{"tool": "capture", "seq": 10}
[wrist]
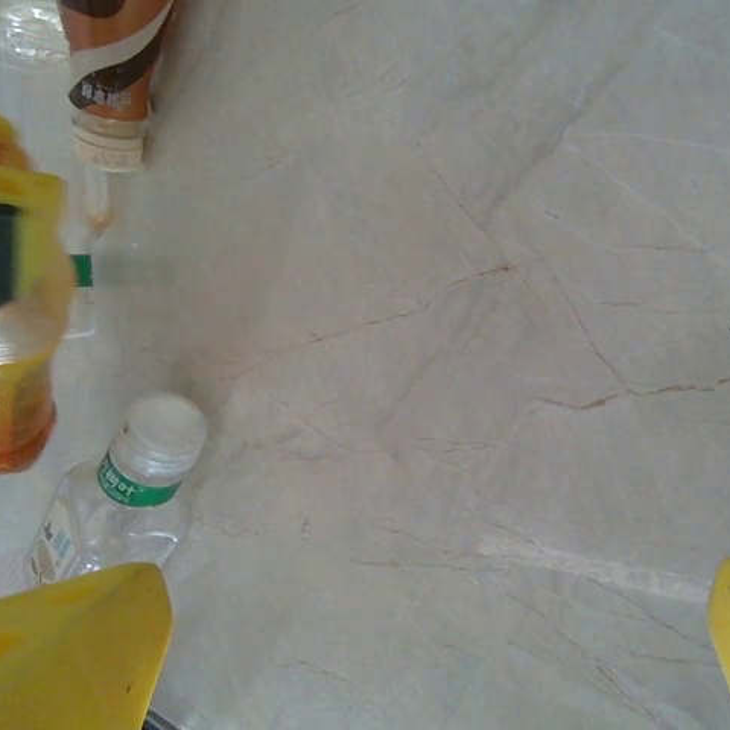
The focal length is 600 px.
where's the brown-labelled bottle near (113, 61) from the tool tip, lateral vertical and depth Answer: 0.149 m left; 0.078 m up; 0.240 m forward
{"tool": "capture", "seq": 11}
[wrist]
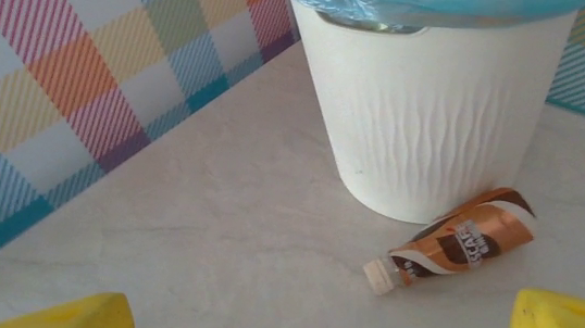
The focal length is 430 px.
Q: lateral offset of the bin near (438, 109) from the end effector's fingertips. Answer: 0.096 m right
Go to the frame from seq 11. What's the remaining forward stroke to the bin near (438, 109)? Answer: 0.251 m
